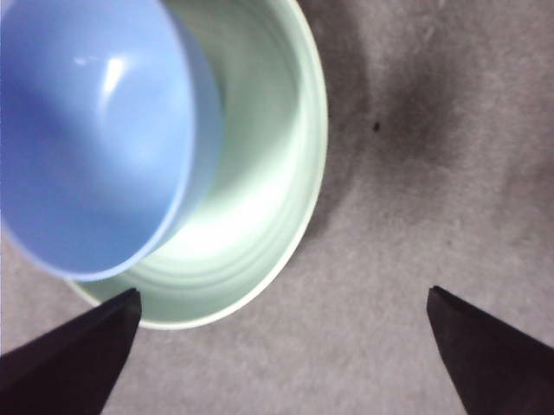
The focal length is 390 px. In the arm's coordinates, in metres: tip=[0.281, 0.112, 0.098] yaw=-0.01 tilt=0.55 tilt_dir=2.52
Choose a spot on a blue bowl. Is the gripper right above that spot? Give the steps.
Blue bowl: at (87, 130)
Going straight down, the gripper lands at: (352, 259)
Error right in the picture: about -0.156 m
Error up in the picture: about 0.065 m
Picture right, in the arm's axes = (cos(yaw), sin(yaw)) = (cos(-0.01), sin(-0.01)) = (1.000, -0.010)
Picture up, in the arm's axes = (-sin(yaw), cos(yaw)) = (0.010, 1.000)
Move = error right * picture right + error up * picture up = -0.156 * (1.000, -0.010) + 0.065 * (0.010, 1.000) = (-0.155, 0.067) m
New position = tip + move = (0.281, 0.112) + (-0.155, 0.067) = (0.126, 0.179) m
Distance to move = sqrt((-0.155)^2 + 0.067^2) = 0.169 m
Lined up (within 0.02 m)? 0.169 >= 0.02, so no
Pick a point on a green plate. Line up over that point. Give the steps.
Green plate: at (277, 156)
Going straight down, the gripper lands at: (352, 259)
Error right in the picture: about -0.038 m
Error up in the picture: about 0.051 m
Picture right, in the arm's axes = (cos(yaw), sin(yaw)) = (cos(-0.01), sin(-0.01)) = (1.000, -0.010)
Picture up, in the arm's axes = (-sin(yaw), cos(yaw)) = (0.010, 1.000)
Move = error right * picture right + error up * picture up = -0.038 * (1.000, -0.010) + 0.051 * (0.010, 1.000) = (-0.037, 0.051) m
New position = tip + move = (0.281, 0.112) + (-0.037, 0.051) = (0.244, 0.163) m
Distance to move = sqrt((-0.037)^2 + 0.051^2) = 0.063 m
Lined up before the move (within 0.02 m)? 0.063 >= 0.02, so no
